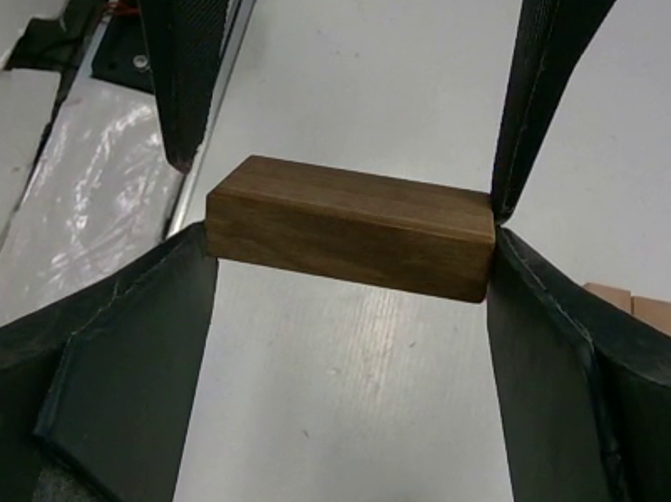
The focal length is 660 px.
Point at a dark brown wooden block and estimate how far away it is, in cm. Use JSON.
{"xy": [310, 220], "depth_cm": 13.6}
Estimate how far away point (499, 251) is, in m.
0.13
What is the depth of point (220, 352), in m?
0.41
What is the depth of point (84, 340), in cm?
8.3
